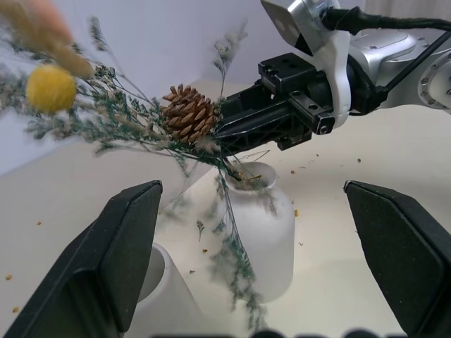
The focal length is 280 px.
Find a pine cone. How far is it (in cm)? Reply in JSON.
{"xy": [190, 115], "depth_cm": 17.9}
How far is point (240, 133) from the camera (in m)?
0.18
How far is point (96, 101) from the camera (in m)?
0.16
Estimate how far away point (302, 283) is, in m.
0.30
